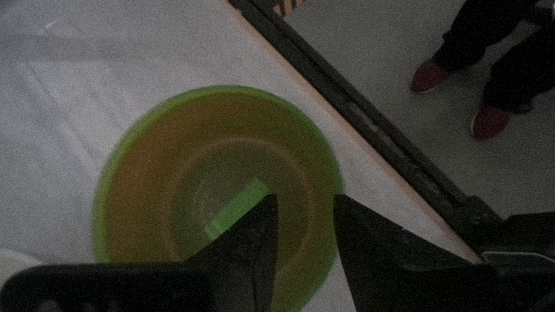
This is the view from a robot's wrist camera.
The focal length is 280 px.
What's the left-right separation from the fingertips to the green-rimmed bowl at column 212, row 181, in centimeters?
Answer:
Left: 4.9 centimeters
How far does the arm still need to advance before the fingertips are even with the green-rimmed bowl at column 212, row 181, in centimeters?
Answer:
5.2 centimeters
